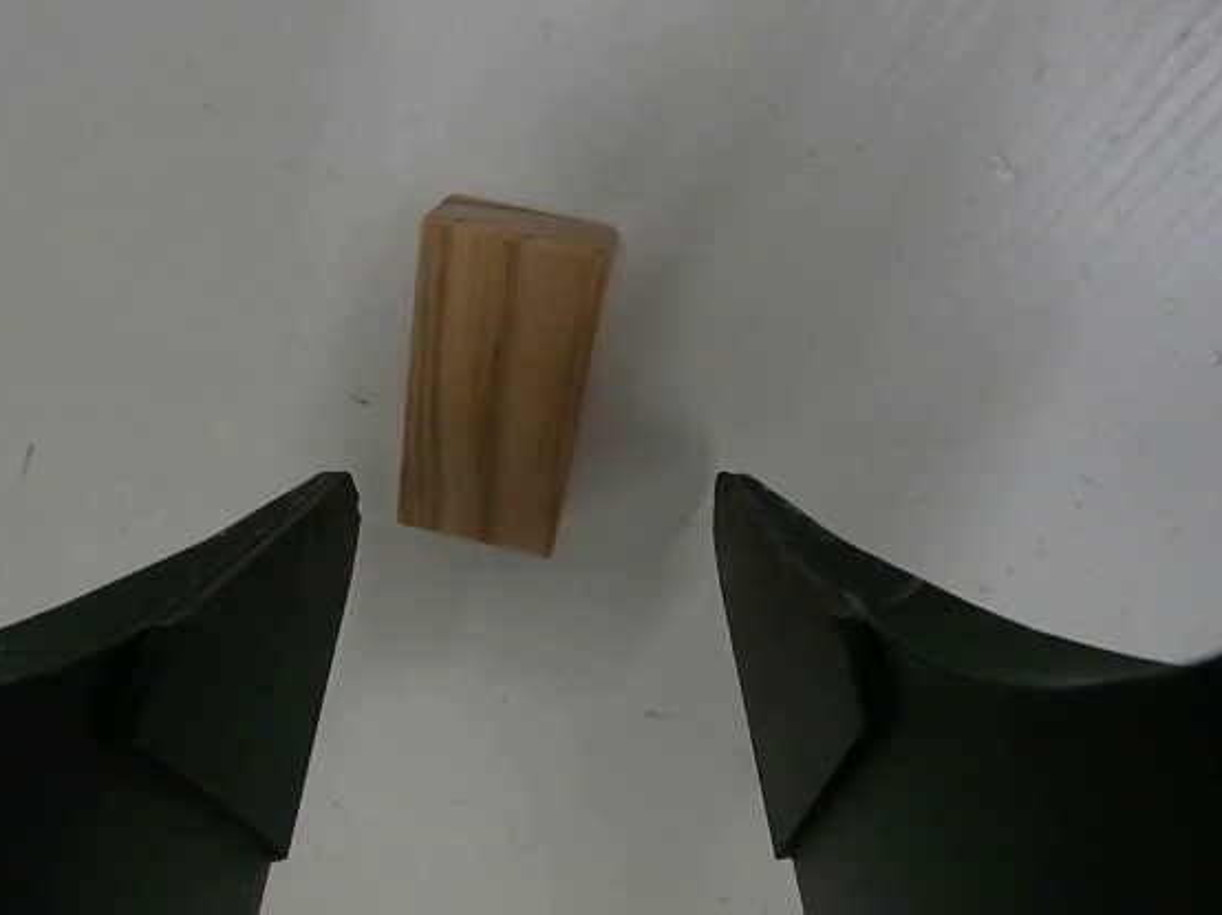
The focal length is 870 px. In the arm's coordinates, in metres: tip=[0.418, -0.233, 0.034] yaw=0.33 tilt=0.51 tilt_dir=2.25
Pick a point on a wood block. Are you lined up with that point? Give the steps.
Wood block: at (506, 375)
Spot straight below the gripper: (531, 485)
Offset right in the picture ≈ -0.003 m
Offset up in the picture ≈ 0.021 m
Picture right, in the arm's axes = (cos(yaw), sin(yaw)) = (cos(0.33), sin(0.33)) = (0.946, 0.324)
Picture up, in the arm's axes = (-sin(yaw), cos(yaw)) = (-0.324, 0.946)
Move = offset right * picture right + offset up * picture up = -0.003 * (0.946, 0.324) + 0.021 * (-0.324, 0.946) = (-0.010, 0.019) m
New position = tip + move = (0.418, -0.233) + (-0.010, 0.019) = (0.408, -0.214) m
Distance to move = sqrt((-0.010)^2 + 0.019^2) = 0.021 m
Lined up (within 0.02 m)? 0.021 >= 0.02, so no
